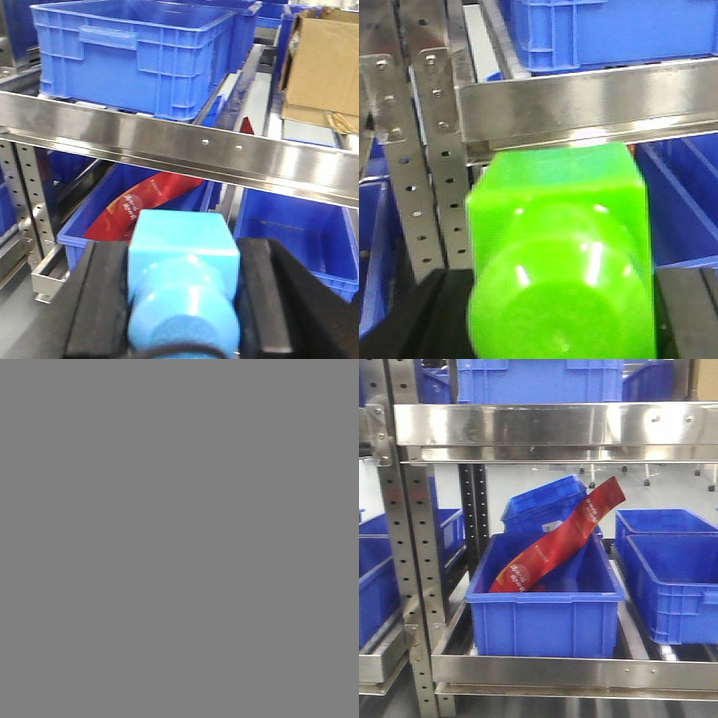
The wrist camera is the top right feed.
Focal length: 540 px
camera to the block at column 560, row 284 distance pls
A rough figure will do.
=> The camera is 8 cm from the block at column 560, row 284.
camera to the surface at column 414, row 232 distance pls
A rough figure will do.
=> The camera is 78 cm from the surface at column 414, row 232.
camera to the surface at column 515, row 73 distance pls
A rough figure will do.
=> The camera is 71 cm from the surface at column 515, row 73.
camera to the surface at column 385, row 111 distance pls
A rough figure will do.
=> The camera is 67 cm from the surface at column 385, row 111.
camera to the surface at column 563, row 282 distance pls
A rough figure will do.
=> The camera is 8 cm from the surface at column 563, row 282.
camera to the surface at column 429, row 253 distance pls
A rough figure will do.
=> The camera is 80 cm from the surface at column 429, row 253.
